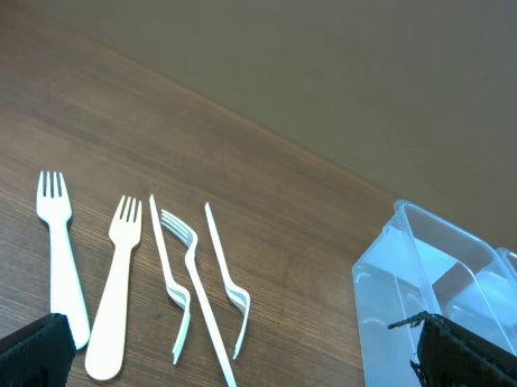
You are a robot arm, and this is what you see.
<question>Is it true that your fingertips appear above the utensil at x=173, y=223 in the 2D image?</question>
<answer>No.</answer>
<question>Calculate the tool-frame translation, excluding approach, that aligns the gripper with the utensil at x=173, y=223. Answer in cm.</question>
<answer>It's 7.1cm left and 9.8cm down.</answer>
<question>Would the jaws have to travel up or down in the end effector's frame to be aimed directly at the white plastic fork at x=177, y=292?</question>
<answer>It's down.</answer>
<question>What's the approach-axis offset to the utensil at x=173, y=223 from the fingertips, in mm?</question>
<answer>About 231mm, forward only.</answer>
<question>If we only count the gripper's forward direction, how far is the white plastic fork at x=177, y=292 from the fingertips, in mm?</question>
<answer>Close to 156mm.</answer>
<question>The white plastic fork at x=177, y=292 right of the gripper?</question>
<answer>No.</answer>
